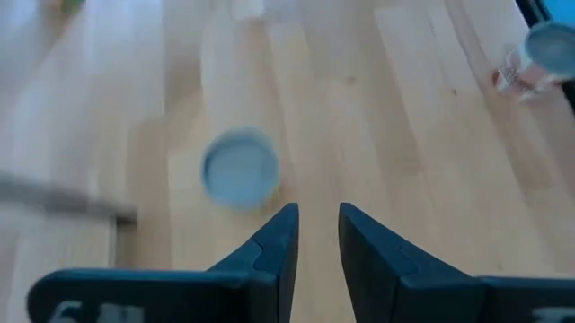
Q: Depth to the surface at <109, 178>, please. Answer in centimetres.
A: Its depth is about 33.4 centimetres.
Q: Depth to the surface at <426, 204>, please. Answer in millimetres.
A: It's roughly 307 millimetres from the lens.
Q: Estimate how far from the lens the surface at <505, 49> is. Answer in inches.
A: 14.2 inches from the camera.
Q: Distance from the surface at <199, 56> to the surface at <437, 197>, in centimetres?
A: approx 33.5 centimetres
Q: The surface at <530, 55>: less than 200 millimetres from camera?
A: No
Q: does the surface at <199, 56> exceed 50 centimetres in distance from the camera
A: No
